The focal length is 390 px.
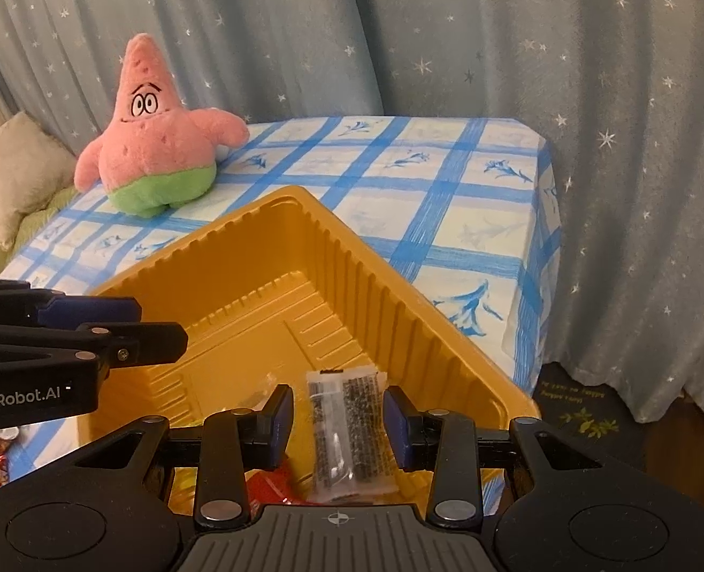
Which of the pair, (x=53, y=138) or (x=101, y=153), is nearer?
(x=101, y=153)

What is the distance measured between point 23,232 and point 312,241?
1155mm

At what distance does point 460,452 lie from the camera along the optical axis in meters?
0.076

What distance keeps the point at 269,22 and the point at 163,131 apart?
1.296 ft

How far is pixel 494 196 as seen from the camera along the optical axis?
0.381 metres

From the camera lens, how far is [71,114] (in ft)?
3.233

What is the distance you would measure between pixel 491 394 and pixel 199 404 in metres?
0.201

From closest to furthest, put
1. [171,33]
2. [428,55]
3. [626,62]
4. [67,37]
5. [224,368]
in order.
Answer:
1. [224,368]
2. [626,62]
3. [428,55]
4. [171,33]
5. [67,37]

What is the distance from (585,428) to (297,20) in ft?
3.584

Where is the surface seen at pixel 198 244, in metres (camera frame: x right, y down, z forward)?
(-0.123, -0.034, 0.305)

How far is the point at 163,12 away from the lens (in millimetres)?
627

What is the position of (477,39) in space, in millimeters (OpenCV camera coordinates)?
(194, -374, 506)

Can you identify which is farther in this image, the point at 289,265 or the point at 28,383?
the point at 289,265

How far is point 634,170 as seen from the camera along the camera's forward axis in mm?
535

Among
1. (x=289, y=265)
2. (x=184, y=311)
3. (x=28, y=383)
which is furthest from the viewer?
(x=289, y=265)

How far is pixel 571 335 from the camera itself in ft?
2.879

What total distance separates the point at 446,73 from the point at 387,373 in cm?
53.7

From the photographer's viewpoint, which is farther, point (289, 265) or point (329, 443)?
point (289, 265)

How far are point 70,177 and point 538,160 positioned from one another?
139.4 cm

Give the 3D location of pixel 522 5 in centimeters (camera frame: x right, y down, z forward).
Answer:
(24.1, -39.3, 42.2)

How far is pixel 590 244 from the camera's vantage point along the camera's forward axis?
684 millimetres

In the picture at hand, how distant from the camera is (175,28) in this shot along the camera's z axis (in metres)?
0.653

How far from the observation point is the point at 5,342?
0.094m
